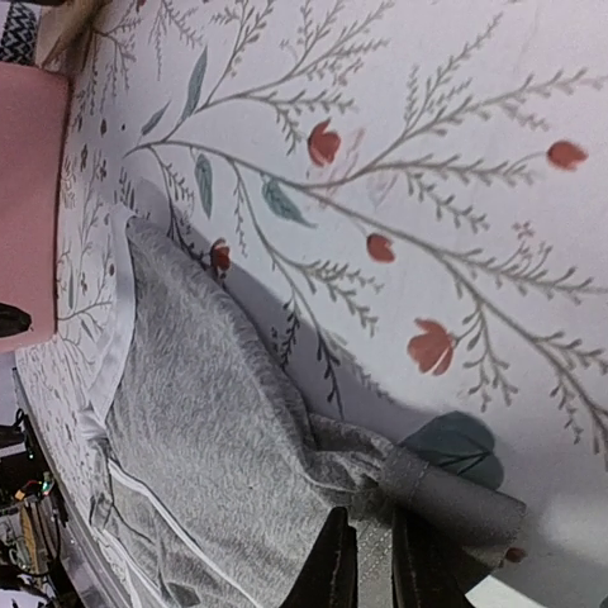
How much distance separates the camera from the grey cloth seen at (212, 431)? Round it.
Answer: 6 inches
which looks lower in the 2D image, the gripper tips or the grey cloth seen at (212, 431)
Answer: the gripper tips
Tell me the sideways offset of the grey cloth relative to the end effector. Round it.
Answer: left 2 inches
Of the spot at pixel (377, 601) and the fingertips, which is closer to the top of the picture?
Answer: the fingertips
